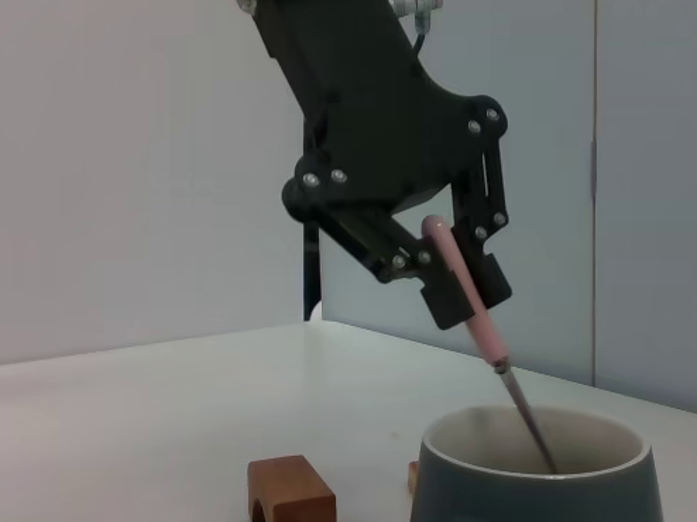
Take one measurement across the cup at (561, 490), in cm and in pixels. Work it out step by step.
Real size ≈ 8.4 cm
Edges: (415, 490), (658, 490)
Size in pixels = 658 − 415 = 243 px
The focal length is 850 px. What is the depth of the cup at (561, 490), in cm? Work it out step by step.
Distance = focal length × real size / size in pixels = 850 × 8.4 / 243 = 29.4 cm
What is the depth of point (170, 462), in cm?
53.6
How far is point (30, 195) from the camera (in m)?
0.804
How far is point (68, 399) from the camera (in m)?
0.677
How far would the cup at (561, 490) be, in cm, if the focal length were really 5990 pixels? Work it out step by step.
Distance = focal length × real size / size in pixels = 5990 × 8.4 / 243 = 207.1 cm
